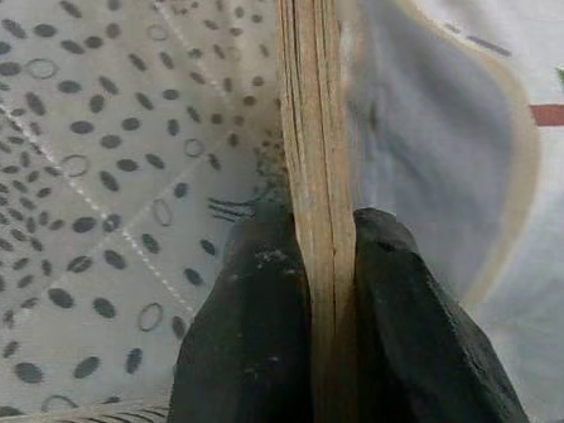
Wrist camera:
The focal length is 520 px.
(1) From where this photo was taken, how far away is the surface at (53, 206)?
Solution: 15.9 centimetres
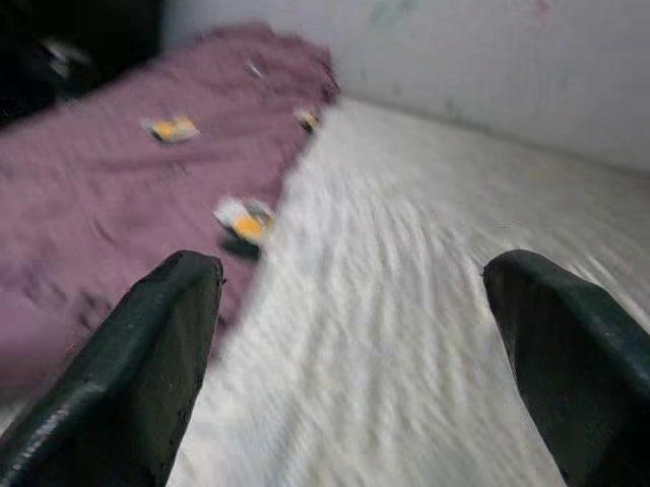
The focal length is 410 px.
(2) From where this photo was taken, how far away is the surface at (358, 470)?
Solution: 31.2 centimetres
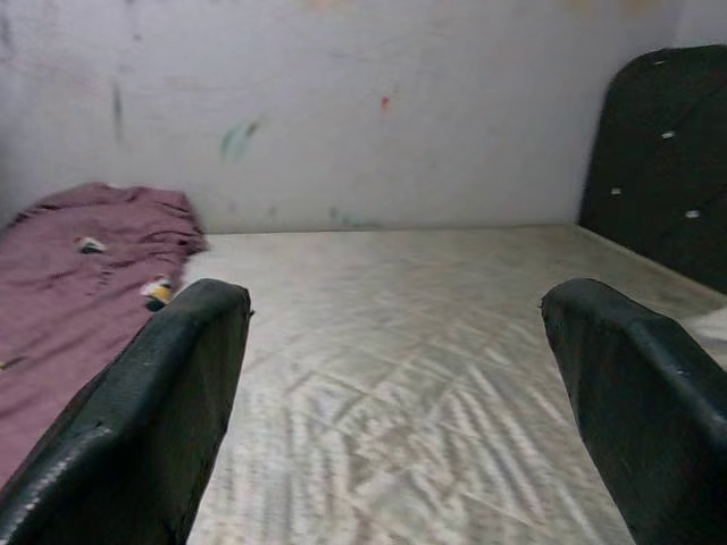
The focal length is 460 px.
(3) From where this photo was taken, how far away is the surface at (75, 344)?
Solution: 75.6 centimetres
